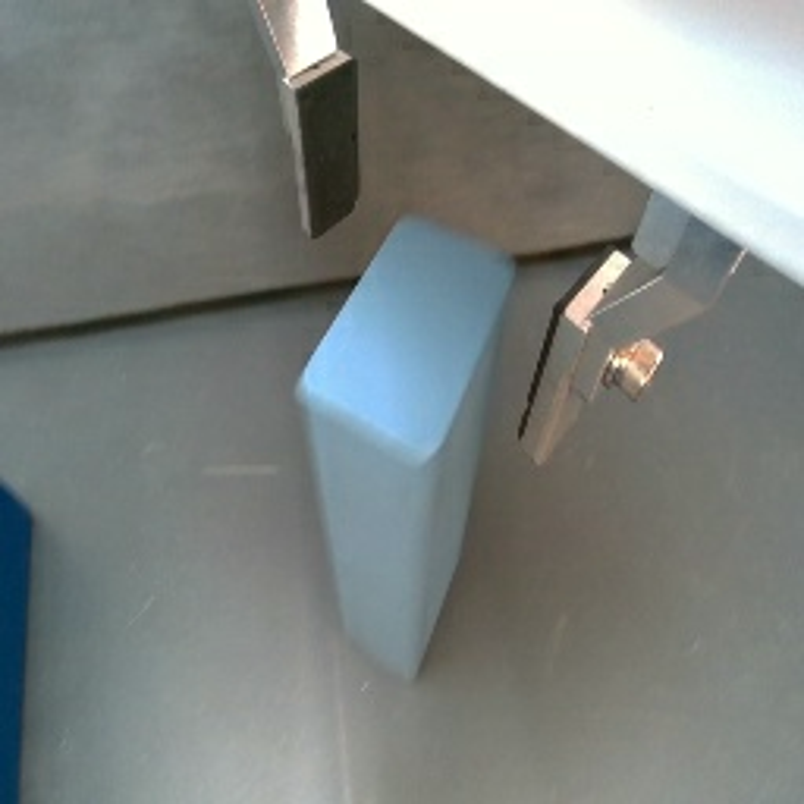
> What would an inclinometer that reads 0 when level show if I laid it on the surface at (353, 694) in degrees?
0 degrees
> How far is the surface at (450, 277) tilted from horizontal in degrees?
1 degree
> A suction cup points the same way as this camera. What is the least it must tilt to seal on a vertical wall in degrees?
52 degrees
